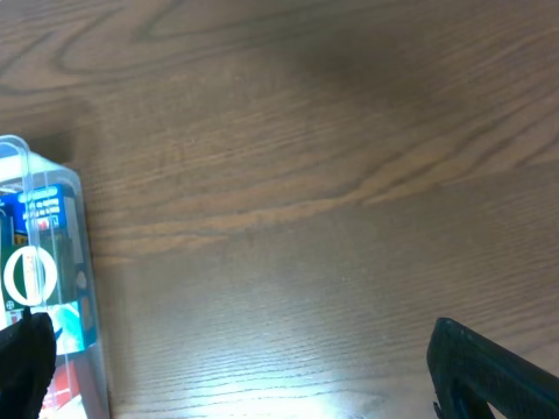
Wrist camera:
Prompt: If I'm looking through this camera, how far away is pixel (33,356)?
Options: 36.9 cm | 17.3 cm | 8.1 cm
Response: 8.1 cm

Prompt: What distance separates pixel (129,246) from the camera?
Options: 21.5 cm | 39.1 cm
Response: 39.1 cm

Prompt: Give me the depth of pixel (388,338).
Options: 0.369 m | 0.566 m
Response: 0.369 m

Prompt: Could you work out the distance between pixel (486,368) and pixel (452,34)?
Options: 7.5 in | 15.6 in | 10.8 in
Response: 15.6 in

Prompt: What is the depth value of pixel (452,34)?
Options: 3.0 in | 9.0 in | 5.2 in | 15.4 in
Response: 15.4 in

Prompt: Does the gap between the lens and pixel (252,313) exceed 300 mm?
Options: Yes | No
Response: Yes

